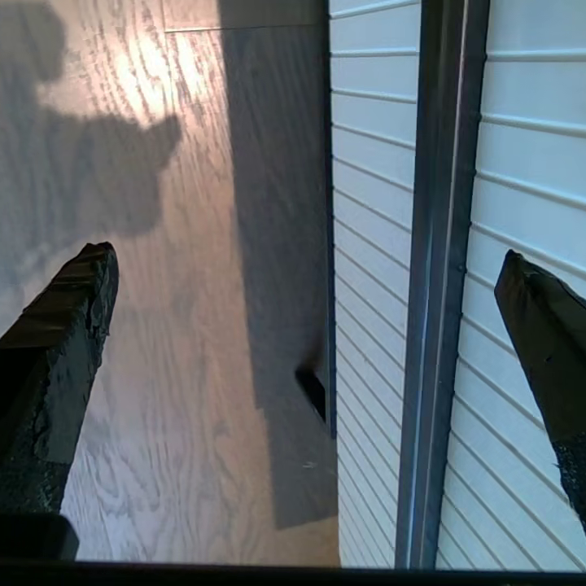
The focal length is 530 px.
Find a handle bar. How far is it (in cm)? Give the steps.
Position in the image: (438, 243)
Edges: (409, 282), (463, 285)
Size in the image = sqrt((463 - 409)**2 + (285 - 282)**2) = 54 px
Physical size ~ 2.4 cm
Distance = focal length * physical size / size in the image = 530 * 2.4 / 54 = 23.6 cm
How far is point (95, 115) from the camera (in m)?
0.415
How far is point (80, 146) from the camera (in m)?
0.421
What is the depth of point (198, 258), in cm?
48.3
